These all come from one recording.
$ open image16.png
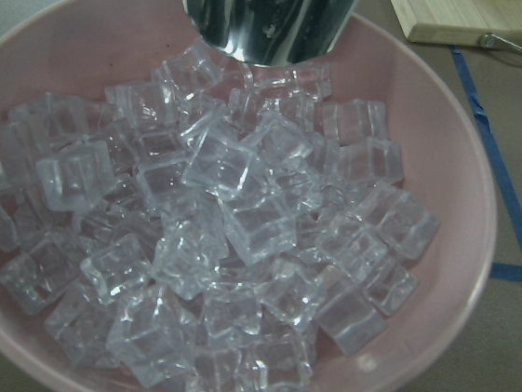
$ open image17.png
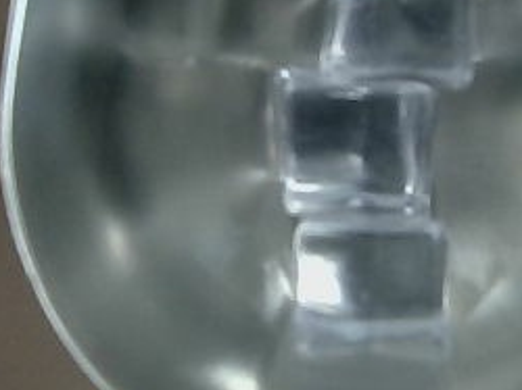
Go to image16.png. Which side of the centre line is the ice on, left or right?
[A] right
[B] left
[B] left

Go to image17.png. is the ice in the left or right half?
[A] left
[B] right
[B] right

